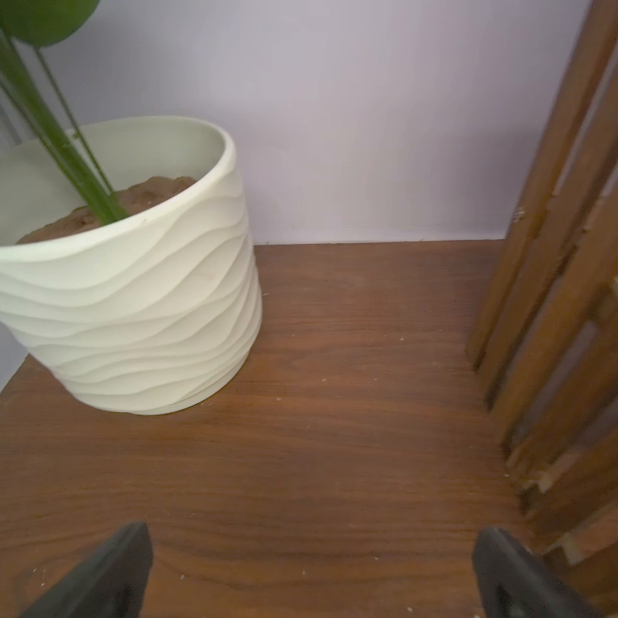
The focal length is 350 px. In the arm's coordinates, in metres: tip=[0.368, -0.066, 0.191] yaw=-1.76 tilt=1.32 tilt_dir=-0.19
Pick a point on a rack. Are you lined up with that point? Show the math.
Rack: at (617, 342)
Where the gripper would land if it went straight down: below the picture
Gap right in the picture: about 0.144 m
Gap up in the picture: about 0.079 m
Picture right, in the arm's axes = (cos(yaw), sin(yaw)) = (cos(-1.76), sin(-1.76)) = (-0.188, -0.982)
Picture up, in the arm's axes = (-sin(yaw), cos(yaw)) = (0.982, -0.188)
Move = gap right * picture right + gap up * picture up = 0.144 * (-0.188, -0.982) + 0.079 * (0.982, -0.188) = (0.051, -0.156) m
Goal = tip + move = (0.368, -0.066) + (0.051, -0.156) = (0.419, -0.222) m
Length of the move = sqrt(0.051^2 + (-0.156)^2) = 0.164 m
Lined up (within 0.02 m)? 0.164 >= 0.02, so no
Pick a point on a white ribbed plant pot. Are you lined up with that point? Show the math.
White ribbed plant pot: at (114, 310)
Where the gripper would land if it went straight down: below the picture
Gap right in the picture: about -0.121 m
Gap up in the picture: about 0.134 m
Picture right, in the arm's axes = (cos(yaw), sin(yaw)) = (cos(-1.76), sin(-1.76)) = (-0.188, -0.982)
Picture up, in the arm's axes = (-sin(yaw), cos(yaw)) = (0.982, -0.188)
Move = gap right * picture right + gap up * picture up = -0.121 * (-0.188, -0.982) + 0.134 * (0.982, -0.188) = (0.154, 0.094) m
Goal = tip + move = (0.368, -0.066) + (0.154, 0.094) = (0.522, 0.028) m
Length of the move = sqrt(0.154^2 + 0.094^2) = 0.180 m
Lined up (within 0.02 m)? 0.180 >= 0.02, so no
